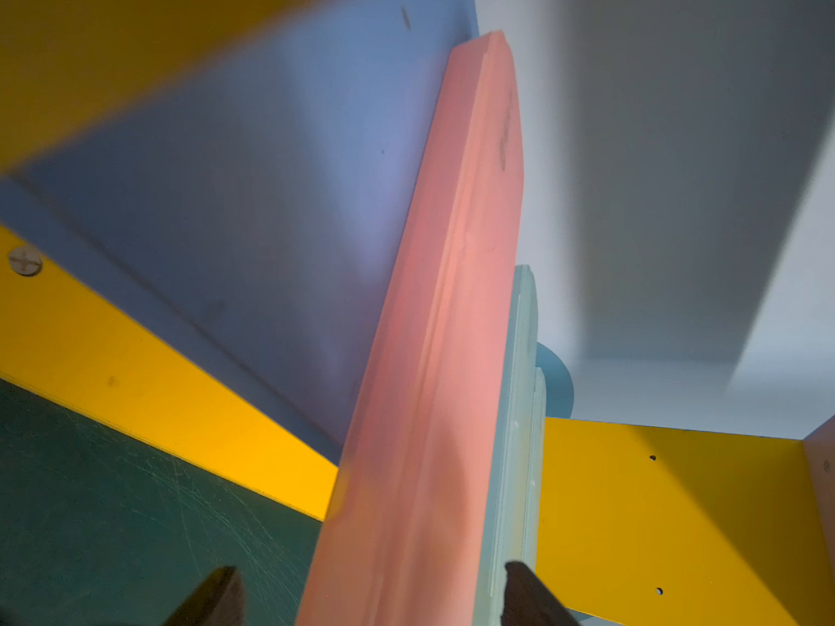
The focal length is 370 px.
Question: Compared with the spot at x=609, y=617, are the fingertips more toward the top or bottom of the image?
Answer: Top

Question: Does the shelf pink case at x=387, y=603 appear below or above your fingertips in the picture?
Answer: Below

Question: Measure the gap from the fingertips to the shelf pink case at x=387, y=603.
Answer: Approximately 32 mm

